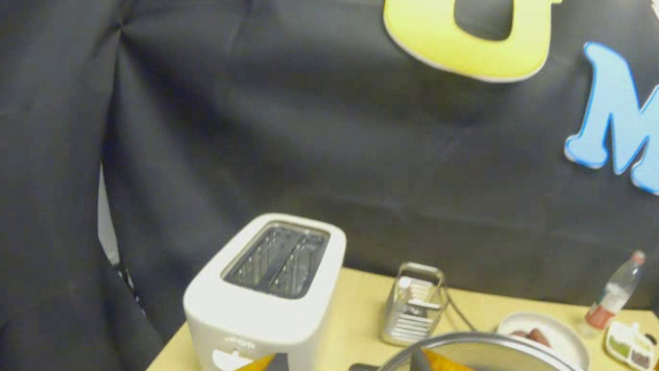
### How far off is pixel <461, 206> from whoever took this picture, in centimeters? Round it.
about 50 cm

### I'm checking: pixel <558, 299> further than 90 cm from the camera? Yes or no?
no

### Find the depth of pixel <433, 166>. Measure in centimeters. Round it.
about 49 cm

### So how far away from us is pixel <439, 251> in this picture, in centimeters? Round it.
about 54 cm

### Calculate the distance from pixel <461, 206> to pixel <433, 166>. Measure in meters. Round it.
about 0.10 m

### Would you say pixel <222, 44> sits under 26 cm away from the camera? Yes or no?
no

